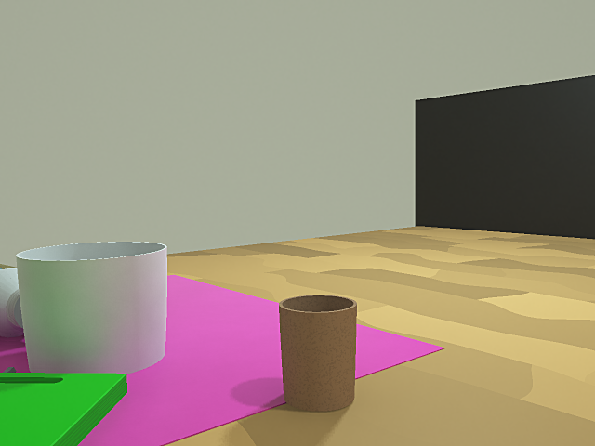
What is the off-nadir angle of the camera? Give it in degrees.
85
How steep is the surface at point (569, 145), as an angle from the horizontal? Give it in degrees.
90
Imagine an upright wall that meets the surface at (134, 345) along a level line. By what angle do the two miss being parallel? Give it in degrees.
4
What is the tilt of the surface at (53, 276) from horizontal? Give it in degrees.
89
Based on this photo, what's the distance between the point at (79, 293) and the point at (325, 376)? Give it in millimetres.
147
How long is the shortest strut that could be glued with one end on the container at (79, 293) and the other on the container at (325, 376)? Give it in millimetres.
91
